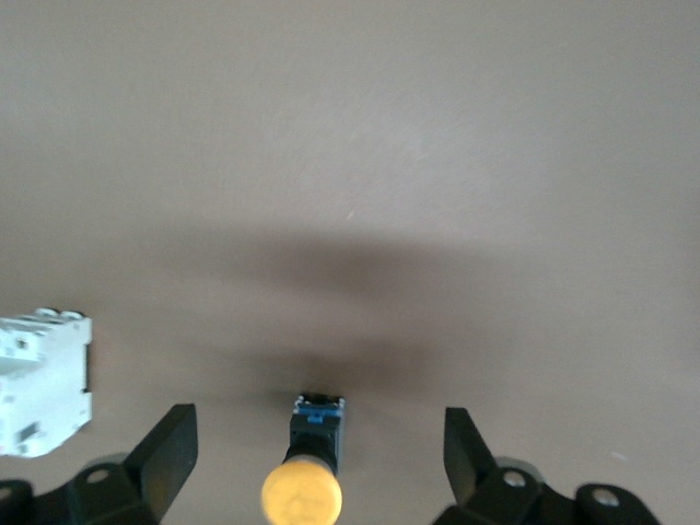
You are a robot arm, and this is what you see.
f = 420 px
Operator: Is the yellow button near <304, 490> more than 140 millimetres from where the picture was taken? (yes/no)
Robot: yes
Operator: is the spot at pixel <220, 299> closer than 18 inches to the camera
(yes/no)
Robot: yes
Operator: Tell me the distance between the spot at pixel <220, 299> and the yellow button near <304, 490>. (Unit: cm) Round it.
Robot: 13 centimetres
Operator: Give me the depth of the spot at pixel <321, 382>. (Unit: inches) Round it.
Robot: 11 inches
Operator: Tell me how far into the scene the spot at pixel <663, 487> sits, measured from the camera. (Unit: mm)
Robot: 267 millimetres
